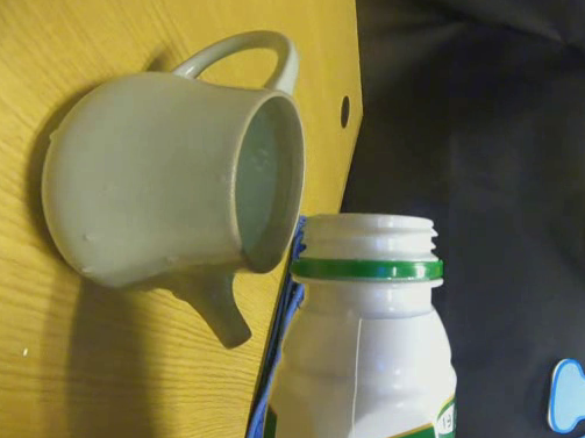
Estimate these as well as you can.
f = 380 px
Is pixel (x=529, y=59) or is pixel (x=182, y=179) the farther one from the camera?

pixel (x=529, y=59)

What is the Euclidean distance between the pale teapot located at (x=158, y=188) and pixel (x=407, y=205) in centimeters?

51.4

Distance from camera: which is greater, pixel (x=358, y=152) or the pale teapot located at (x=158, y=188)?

pixel (x=358, y=152)

